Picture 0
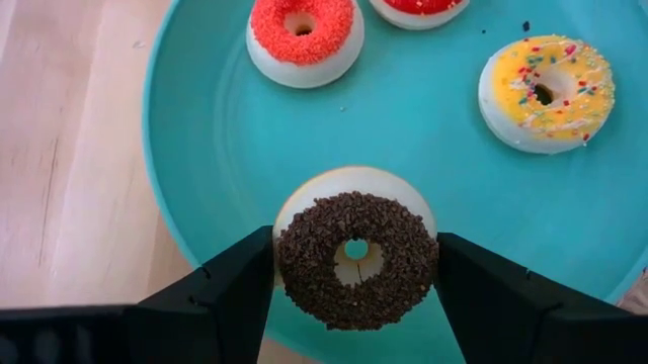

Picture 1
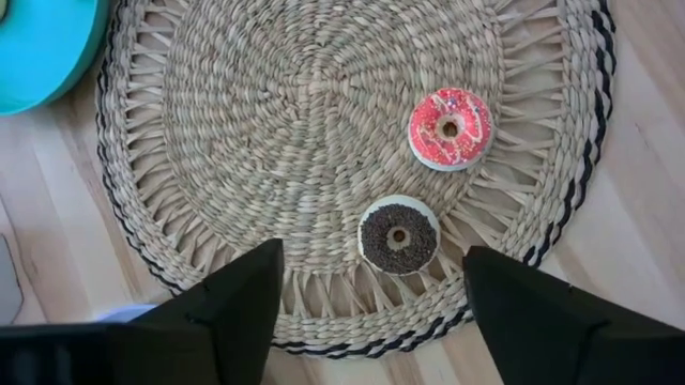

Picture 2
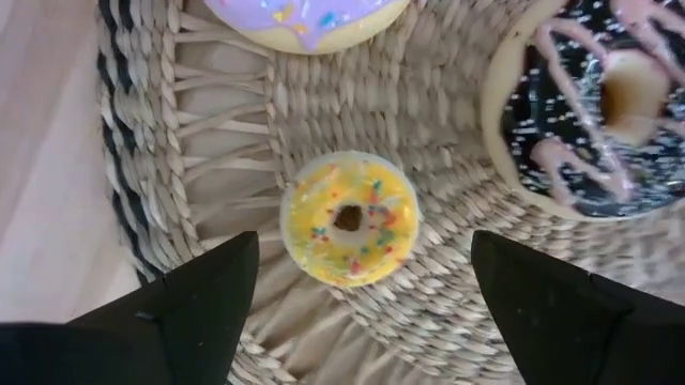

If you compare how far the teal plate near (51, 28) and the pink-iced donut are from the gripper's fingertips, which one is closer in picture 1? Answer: The pink-iced donut.
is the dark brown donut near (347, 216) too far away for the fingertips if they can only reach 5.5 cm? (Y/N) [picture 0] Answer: N.
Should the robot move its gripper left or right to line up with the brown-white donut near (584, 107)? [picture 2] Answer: Right.
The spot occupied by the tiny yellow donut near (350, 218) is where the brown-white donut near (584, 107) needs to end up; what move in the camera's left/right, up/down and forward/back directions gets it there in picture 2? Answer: Left by 7.2 cm, down by 3.5 cm and forward by 1.6 cm.
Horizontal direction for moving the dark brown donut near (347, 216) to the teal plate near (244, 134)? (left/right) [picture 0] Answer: Left.
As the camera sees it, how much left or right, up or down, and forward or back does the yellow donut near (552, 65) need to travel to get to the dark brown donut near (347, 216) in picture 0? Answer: Left by 8.2 cm, down by 5.5 cm and back by 3.8 cm.
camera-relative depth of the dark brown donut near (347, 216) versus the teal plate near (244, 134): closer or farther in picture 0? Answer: Closer.
